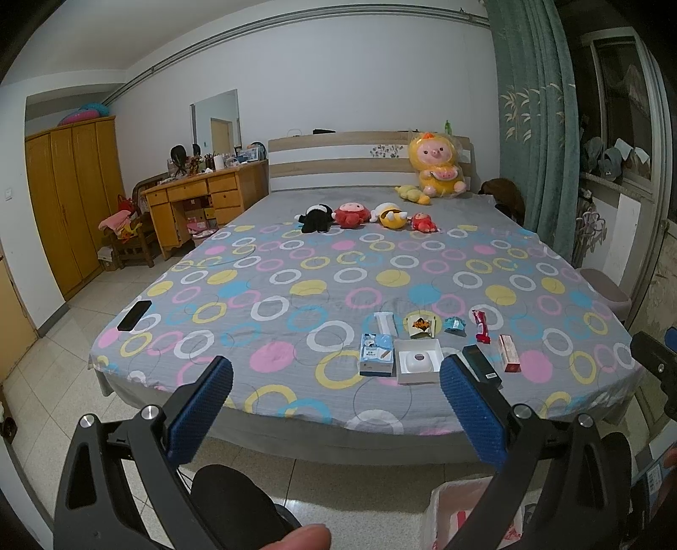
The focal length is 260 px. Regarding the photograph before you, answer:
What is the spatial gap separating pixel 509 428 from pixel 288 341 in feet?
1.84

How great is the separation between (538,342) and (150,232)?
3018 mm

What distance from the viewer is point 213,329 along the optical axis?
636mm

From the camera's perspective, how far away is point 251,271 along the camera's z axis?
0.91 meters

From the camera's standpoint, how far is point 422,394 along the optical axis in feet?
1.43

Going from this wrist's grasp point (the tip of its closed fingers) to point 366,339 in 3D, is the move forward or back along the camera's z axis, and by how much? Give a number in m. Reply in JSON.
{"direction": "forward", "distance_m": 0.395}

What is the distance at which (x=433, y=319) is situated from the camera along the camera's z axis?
62.0cm

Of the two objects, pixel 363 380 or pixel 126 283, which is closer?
pixel 363 380

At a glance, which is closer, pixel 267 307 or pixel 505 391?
pixel 505 391

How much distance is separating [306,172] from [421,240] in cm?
144.8

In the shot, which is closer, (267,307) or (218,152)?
(267,307)

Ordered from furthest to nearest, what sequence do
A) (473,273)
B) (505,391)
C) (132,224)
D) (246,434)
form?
(132,224) > (473,273) > (246,434) > (505,391)

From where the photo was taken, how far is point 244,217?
1578 millimetres

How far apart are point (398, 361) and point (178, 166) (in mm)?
2782

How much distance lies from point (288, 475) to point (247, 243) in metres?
0.99

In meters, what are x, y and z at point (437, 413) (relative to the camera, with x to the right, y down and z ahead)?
(0.182, 0.232, 0.399)

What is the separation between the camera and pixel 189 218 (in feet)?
7.17

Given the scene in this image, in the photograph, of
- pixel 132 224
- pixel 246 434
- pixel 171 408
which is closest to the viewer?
pixel 171 408

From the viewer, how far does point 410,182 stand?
200.0cm

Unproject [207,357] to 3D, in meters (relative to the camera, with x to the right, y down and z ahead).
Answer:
(-0.306, 0.174, 0.545)

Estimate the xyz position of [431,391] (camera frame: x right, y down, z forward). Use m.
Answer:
(0.180, 0.202, 0.438)

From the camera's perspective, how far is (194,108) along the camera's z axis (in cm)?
194.3

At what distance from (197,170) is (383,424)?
260.8cm

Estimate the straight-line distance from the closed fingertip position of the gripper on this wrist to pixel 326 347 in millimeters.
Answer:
449

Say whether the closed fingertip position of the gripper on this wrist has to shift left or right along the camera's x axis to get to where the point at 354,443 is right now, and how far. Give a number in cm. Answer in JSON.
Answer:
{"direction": "right", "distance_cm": 3.5}

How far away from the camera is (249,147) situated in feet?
6.73

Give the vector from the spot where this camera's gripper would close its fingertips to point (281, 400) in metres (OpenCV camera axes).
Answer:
(-0.102, 0.183, 0.314)
